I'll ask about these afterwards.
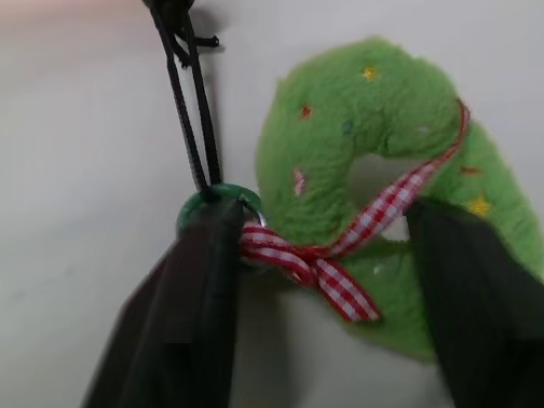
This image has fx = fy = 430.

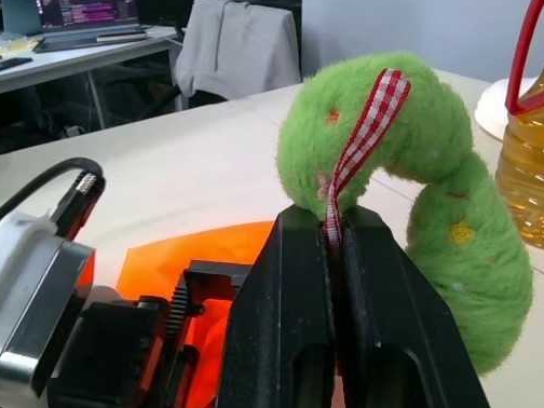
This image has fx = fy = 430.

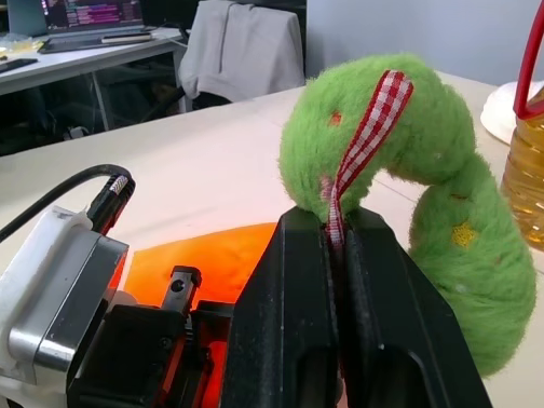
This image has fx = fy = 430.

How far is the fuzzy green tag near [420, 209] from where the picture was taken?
10.0 centimetres.
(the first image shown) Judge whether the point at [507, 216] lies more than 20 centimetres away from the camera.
No.
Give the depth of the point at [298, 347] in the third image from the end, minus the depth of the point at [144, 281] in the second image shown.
-21.3 centimetres.
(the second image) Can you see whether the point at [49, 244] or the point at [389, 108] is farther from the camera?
The point at [49, 244].
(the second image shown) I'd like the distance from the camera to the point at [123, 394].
12.9 centimetres.
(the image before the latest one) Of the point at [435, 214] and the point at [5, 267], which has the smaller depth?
The point at [435, 214].
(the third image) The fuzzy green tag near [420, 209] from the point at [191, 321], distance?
11.5 centimetres.
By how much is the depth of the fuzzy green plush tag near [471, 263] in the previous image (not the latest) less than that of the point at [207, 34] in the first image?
3.9 centimetres.
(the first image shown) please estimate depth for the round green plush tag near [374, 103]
9.3 centimetres.
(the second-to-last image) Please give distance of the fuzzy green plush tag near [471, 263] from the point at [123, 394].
10.4 centimetres.
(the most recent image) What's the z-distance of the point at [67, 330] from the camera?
11.9 centimetres.
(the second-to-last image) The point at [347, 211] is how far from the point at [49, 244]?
9.2 centimetres.
